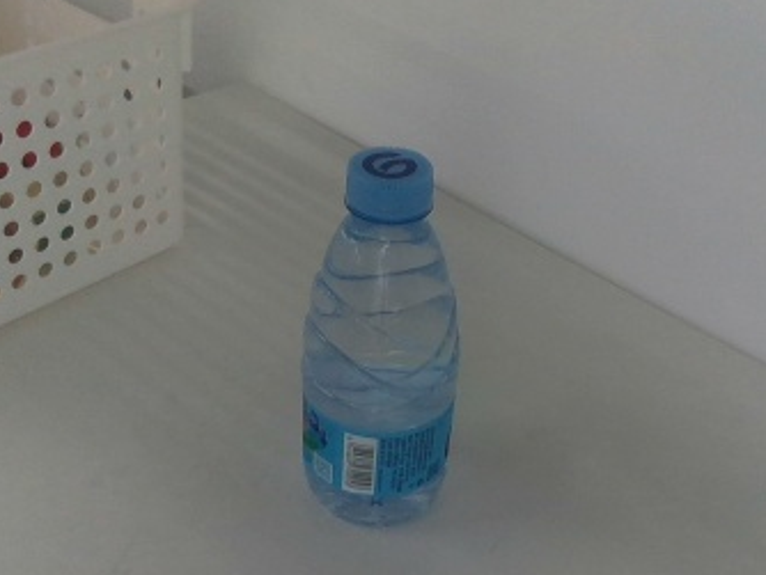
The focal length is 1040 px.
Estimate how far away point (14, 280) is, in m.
0.52
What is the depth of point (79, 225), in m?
0.53
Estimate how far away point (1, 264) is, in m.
0.51
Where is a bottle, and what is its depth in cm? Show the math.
Location: (377, 369)
Edge pixels: (303, 336), (457, 336)
Apparent size = 457 - 303 = 154 px
Physical size: about 6.1 cm
Distance = focal length * physical size / apparent size = 1040 * 6.1 / 154 = 41.2 cm
